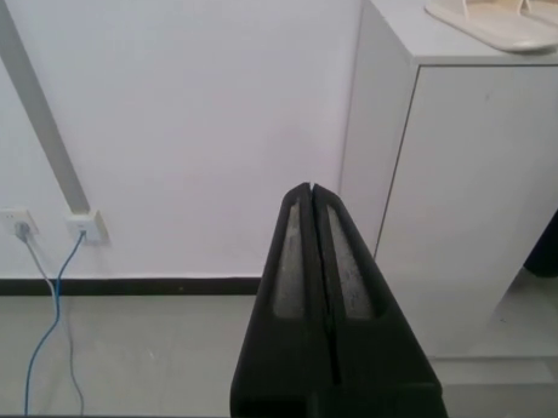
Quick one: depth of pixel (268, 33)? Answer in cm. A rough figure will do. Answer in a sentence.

That's 70 centimeters.

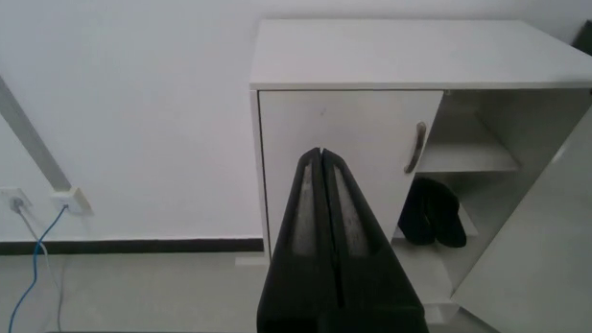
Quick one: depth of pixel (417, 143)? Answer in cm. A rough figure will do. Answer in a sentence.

That's 49 centimeters.

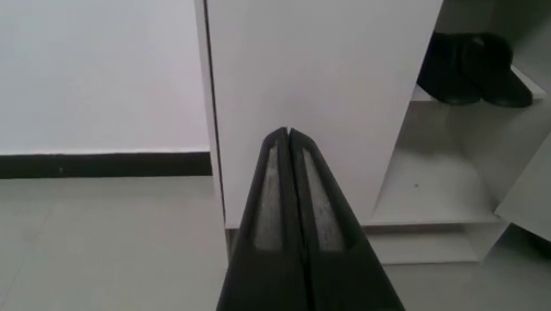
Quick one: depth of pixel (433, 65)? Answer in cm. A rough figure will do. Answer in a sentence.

That's 60 centimeters.

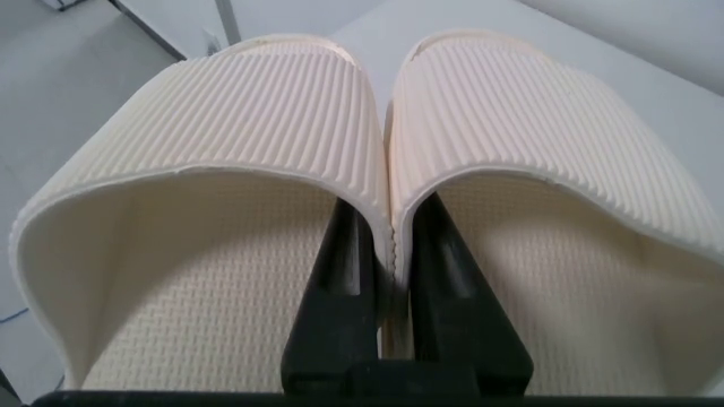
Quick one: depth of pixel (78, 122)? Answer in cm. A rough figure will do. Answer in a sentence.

That's 140 centimeters.

